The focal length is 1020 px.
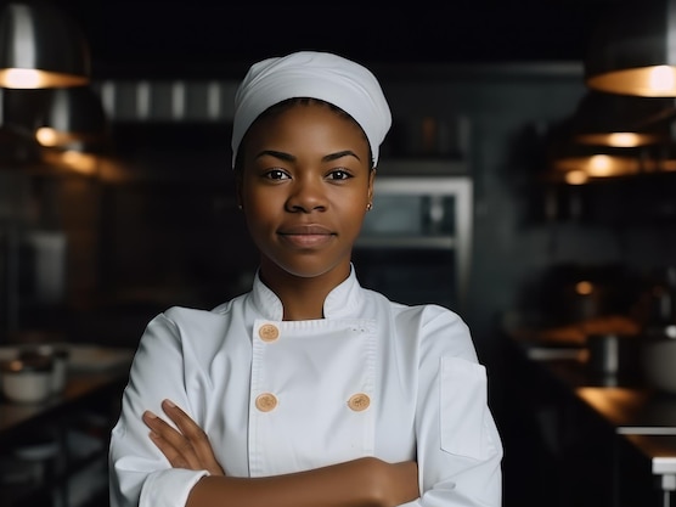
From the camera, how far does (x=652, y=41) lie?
7.76ft

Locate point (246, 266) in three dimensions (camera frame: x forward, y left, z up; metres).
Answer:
(5.52, 0.50, -0.07)

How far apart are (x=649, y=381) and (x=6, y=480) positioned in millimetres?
1869

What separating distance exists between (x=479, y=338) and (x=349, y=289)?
4.15 meters

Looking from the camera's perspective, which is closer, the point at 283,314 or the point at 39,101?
the point at 283,314

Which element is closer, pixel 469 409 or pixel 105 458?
pixel 469 409

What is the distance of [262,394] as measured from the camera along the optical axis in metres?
1.42

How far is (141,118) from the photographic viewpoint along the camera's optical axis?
554 cm

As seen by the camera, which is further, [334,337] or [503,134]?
[503,134]

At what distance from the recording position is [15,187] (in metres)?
5.38

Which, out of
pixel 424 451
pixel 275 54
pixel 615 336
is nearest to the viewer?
pixel 424 451

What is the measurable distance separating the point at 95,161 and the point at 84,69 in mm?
2989

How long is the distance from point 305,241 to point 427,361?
10.0 inches

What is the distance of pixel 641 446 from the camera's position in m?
2.17

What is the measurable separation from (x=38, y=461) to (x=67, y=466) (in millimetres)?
207

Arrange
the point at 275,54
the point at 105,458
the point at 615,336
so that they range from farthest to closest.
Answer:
the point at 275,54 → the point at 105,458 → the point at 615,336

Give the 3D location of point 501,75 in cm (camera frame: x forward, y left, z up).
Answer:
(557, -89, 96)

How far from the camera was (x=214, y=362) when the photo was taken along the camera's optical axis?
1460 mm

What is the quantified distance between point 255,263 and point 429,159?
3.57 ft

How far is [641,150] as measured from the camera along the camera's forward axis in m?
4.62

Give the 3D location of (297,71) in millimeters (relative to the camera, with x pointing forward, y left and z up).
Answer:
(1425, 57, 254)

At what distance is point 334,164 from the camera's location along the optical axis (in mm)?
1387

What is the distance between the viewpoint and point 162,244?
5580 mm
